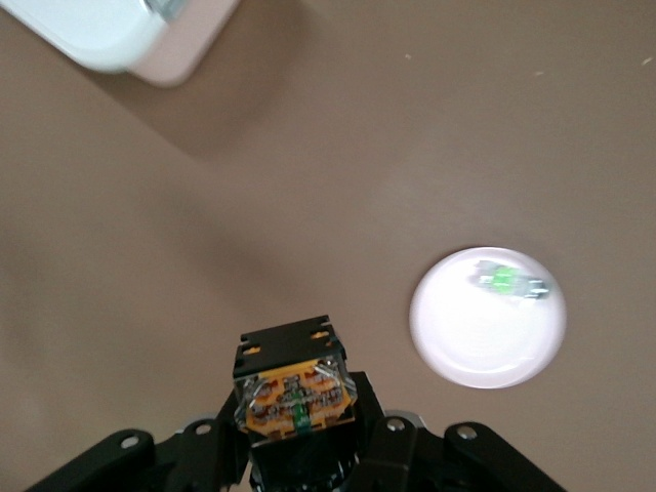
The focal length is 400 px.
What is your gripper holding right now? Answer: Nothing
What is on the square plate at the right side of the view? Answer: That plate is round, with a small clear and green item on it
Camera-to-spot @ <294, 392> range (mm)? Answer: 121 mm.
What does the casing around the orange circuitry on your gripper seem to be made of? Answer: Clear plastic
